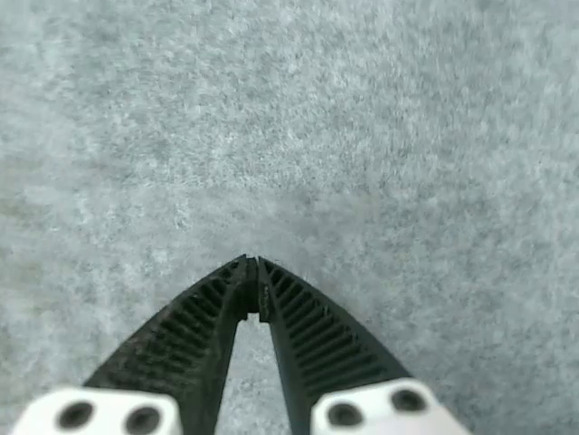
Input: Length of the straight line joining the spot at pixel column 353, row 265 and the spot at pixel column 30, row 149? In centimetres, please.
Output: The direct distance between the spot at pixel column 353, row 265 and the spot at pixel column 30, row 149 works out to 12.5 centimetres.
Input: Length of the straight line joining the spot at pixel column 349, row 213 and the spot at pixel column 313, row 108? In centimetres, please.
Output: The direct distance between the spot at pixel column 349, row 213 and the spot at pixel column 313, row 108 works out to 4.1 centimetres.
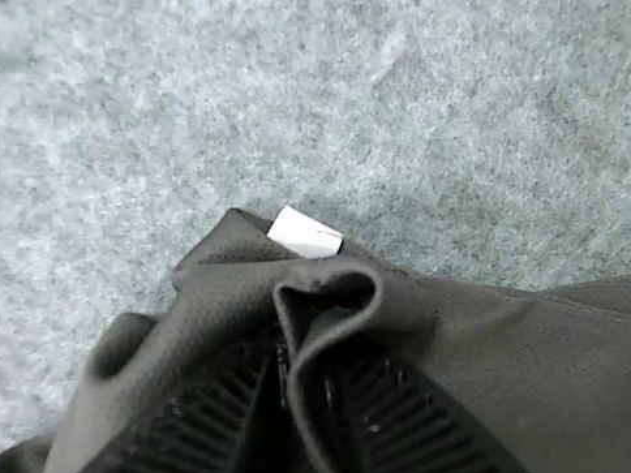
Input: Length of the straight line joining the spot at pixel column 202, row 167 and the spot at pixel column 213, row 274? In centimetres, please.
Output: The direct distance between the spot at pixel column 202, row 167 and the spot at pixel column 213, row 274 works out to 2.8 centimetres.
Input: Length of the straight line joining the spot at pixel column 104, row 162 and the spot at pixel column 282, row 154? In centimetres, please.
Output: The direct distance between the spot at pixel column 104, row 162 and the spot at pixel column 282, row 154 works out to 3.8 centimetres.
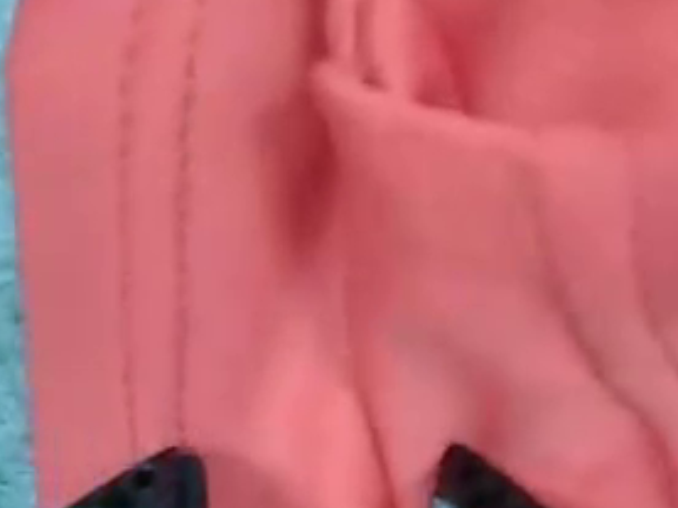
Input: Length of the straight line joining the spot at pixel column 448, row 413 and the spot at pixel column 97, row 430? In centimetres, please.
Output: The direct distance between the spot at pixel column 448, row 413 and the spot at pixel column 97, row 430 works out to 4.1 centimetres.
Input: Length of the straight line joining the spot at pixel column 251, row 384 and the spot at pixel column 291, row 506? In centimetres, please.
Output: The direct distance between the spot at pixel column 251, row 384 and the spot at pixel column 291, row 506 works out to 1.6 centimetres.
